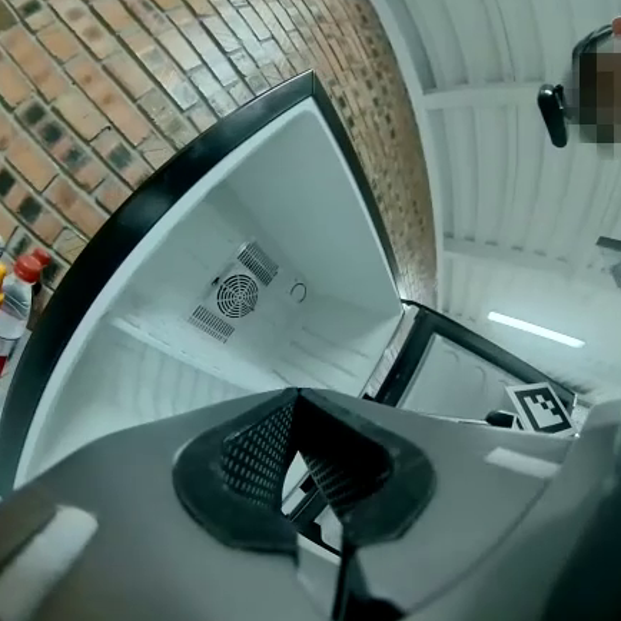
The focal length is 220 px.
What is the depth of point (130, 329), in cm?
27.8
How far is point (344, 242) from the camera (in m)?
0.302
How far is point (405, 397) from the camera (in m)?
0.303
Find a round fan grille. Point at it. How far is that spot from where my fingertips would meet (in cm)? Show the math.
Where the fingertips would meet: at (309, 387), depth ≈ 11.0 cm
Round fan grille: at (236, 296), depth ≈ 37.5 cm
Ahead = object depth - fingertip depth = 37.5 - 11.0 = 26.5 cm
Right of the fingertips ≈ -11.0 cm
Down from the fingertips ≈ -3.8 cm
Straight-line distance = sqrt(ahead^2 + right^2 + down^2) = sqrt(26.5^2 + (-11.0)^2 + (-3.8)^2) = 28.9 cm
